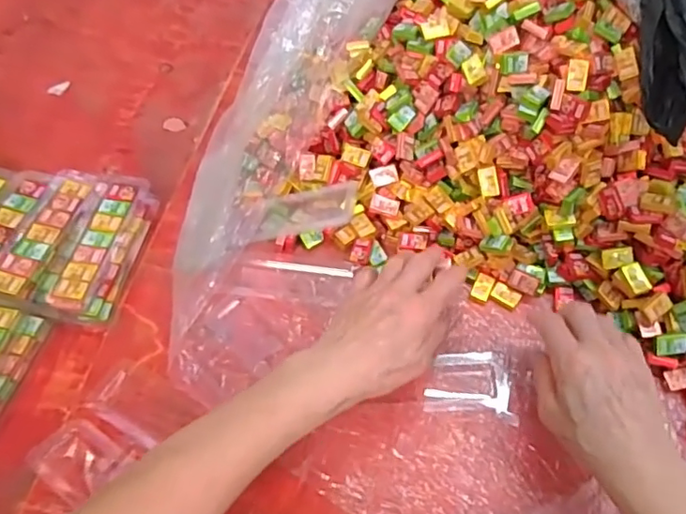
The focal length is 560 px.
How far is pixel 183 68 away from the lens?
69.4cm

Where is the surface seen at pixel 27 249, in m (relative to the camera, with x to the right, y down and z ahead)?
(-0.273, -0.008, 0.528)

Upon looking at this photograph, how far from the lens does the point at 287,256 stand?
1.784 feet

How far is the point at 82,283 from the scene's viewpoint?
19.90 inches

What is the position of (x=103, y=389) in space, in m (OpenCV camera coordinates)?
(-0.192, 0.107, 0.487)

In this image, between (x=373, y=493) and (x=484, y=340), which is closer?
(x=373, y=493)

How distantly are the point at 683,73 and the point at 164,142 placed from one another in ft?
1.674

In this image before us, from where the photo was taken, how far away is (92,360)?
50.4 cm

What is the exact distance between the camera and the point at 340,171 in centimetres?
53.0

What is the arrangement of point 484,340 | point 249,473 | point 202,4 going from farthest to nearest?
point 202,4, point 484,340, point 249,473

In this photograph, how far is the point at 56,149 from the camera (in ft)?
2.140

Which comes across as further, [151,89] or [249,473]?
[151,89]

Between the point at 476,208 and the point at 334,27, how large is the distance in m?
0.208

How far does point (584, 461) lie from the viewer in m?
0.350

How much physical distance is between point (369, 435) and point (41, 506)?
0.244 meters

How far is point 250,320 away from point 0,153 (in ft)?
1.146

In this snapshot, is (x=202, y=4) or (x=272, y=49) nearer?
(x=272, y=49)

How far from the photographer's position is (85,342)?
51.2 cm

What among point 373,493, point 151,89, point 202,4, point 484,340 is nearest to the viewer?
point 373,493

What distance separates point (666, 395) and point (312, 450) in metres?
0.295

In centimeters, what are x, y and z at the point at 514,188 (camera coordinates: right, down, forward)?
(16.1, -6.4, 50.0)

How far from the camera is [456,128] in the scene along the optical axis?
49.7 cm

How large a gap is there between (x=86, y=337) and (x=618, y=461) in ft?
1.425
